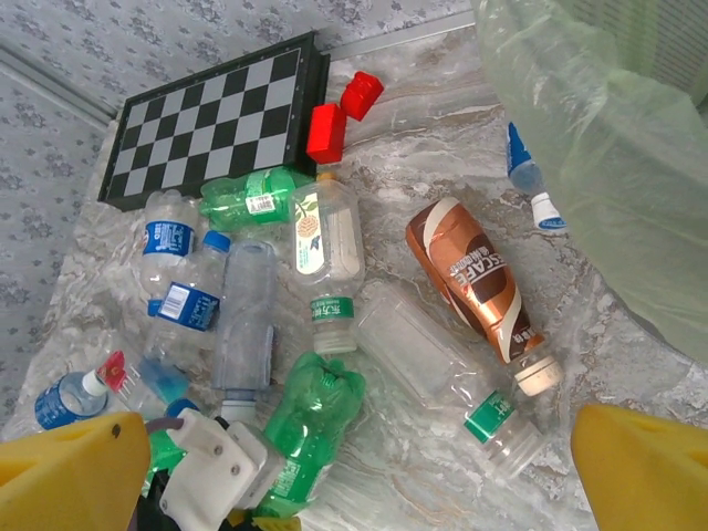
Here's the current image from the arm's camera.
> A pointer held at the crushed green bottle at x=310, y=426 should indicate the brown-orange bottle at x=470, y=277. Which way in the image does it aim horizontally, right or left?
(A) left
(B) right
(B)
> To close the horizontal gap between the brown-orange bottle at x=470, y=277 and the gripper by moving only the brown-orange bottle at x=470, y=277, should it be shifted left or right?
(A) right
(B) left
(B)
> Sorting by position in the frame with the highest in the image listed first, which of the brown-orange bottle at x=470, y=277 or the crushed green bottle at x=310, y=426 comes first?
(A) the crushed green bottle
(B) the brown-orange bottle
(B)
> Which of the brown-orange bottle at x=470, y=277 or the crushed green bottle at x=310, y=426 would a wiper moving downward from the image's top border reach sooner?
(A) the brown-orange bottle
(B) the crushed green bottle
(A)
